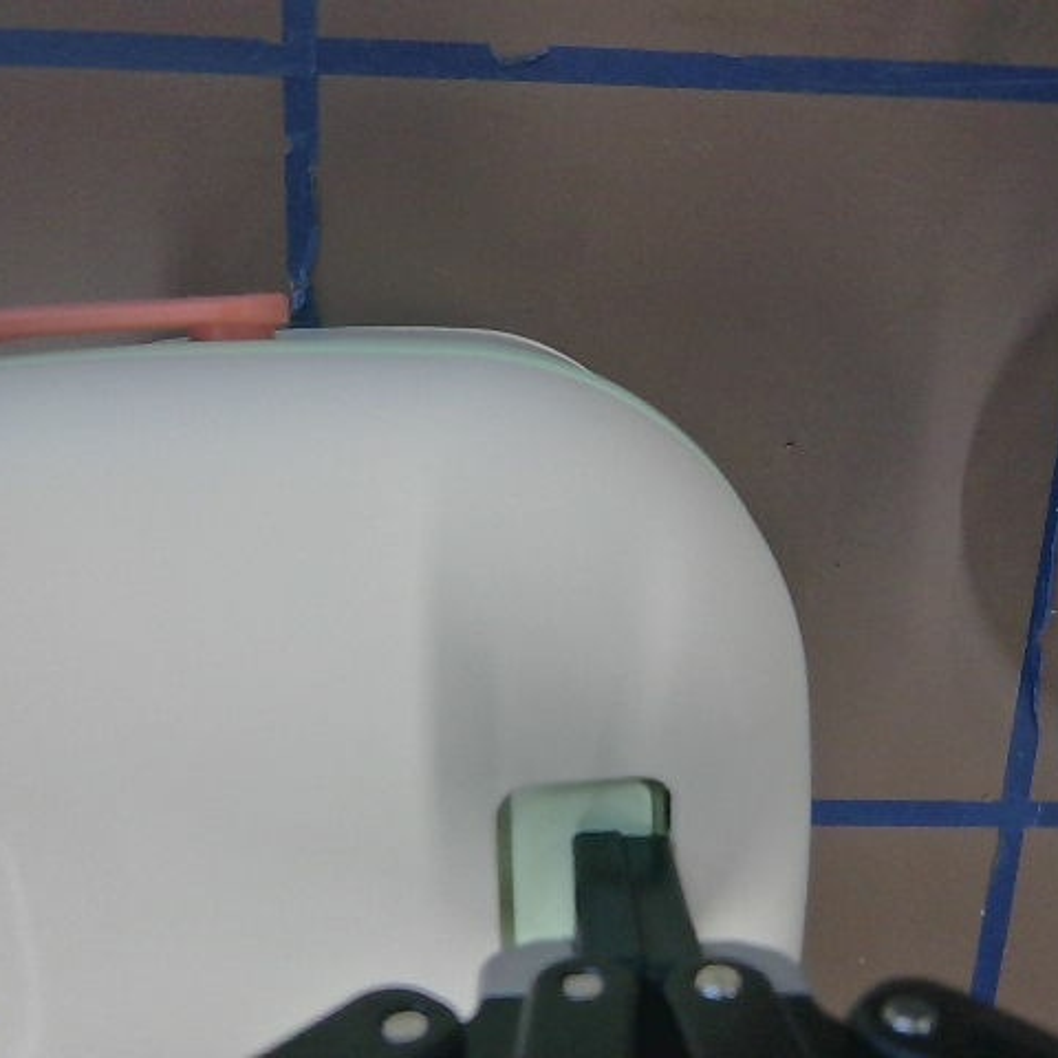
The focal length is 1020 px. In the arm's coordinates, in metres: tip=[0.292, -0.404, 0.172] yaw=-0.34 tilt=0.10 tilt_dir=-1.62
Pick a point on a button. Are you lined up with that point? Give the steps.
Button: at (554, 849)
Where the gripper would land: (568, 610)
Error right in the picture ~ -0.010 m
Error up in the picture ~ 0.003 m
Picture right, in the arm's axes = (cos(yaw), sin(yaw)) = (cos(-0.34), sin(-0.34)) = (0.943, -0.333)
Picture up, in the arm's axes = (-sin(yaw), cos(yaw)) = (0.333, 0.943)
Move = error right * picture right + error up * picture up = -0.010 * (0.943, -0.333) + 0.003 * (0.333, 0.943) = (-0.008, 0.006) m
Target = tip + move = (0.292, -0.404) + (-0.008, 0.006) = (0.284, -0.398) m
Distance to move = sqrt((-0.008)**2 + 0.006**2) = 0.010 m
Lined up (within 0.02 m)? 0.010 < 0.02, so yes
